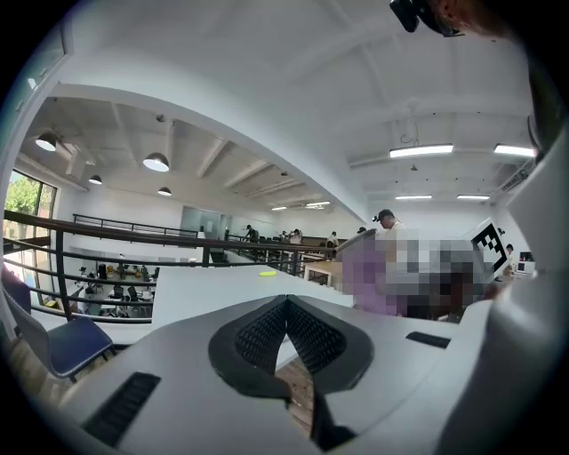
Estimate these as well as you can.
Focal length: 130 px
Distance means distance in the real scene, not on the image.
1. How far is the spot at pixel <181, 179> to the spot at pixel <205, 215>? Answer in a sentence.
The distance is about 214 cm.
2. How far into the scene is the spot at pixel <222, 123>, counting from the camera? Answer in a sentence.
The depth is 111 cm.
3. How far does the spot at pixel <205, 215> lie from the point of view of this shot? Tell me briefly.
628 cm from the camera.
4. Please tell me the depth of the spot at pixel <255, 109> as seen from the camera. Tell me briefly.
Approximately 142 cm.
